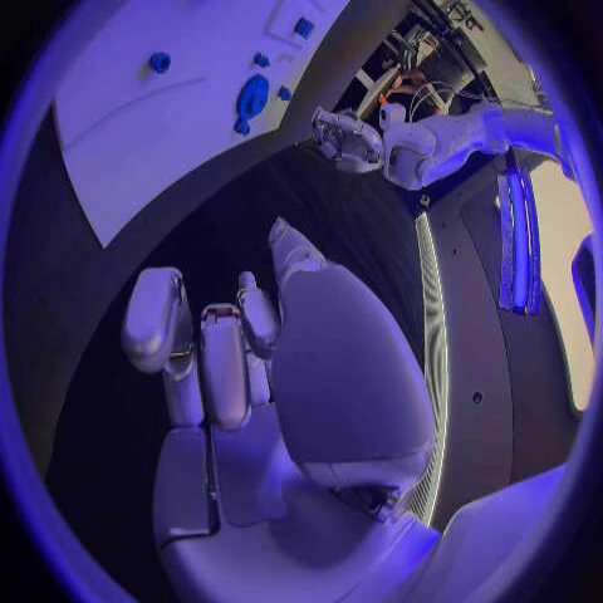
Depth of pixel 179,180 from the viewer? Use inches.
Looks like 7.3 in.
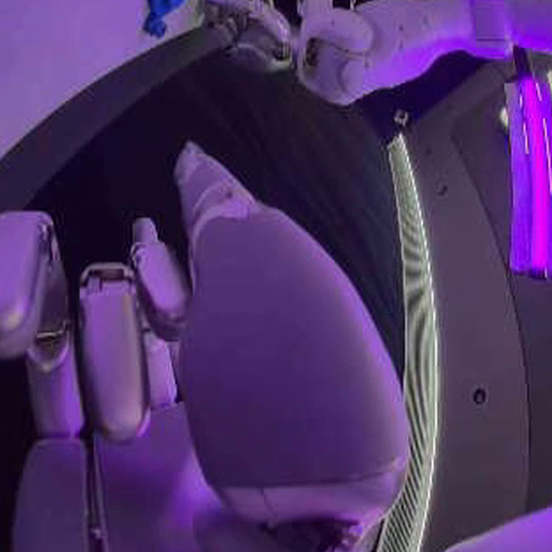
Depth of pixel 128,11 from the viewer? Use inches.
Looks like 5.4 in.
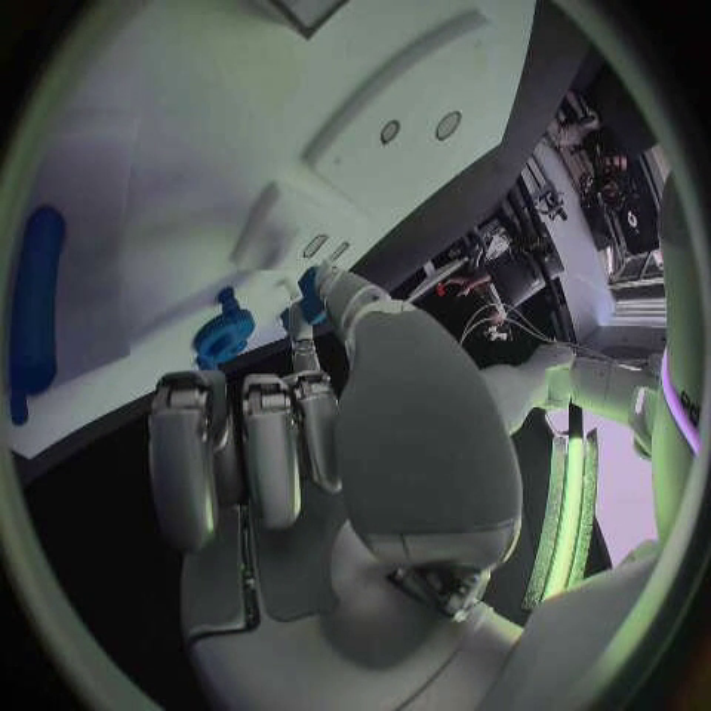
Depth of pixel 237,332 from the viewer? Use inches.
Looks like 6.5 in.
